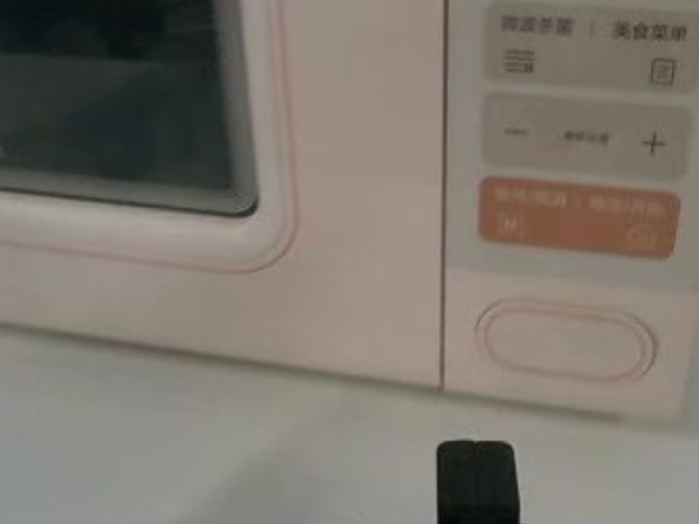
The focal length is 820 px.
Measured end to end, the orange key is approximately six centimetres.
Seen from the camera, the orange key lies at a depth of twenty-four centimetres.
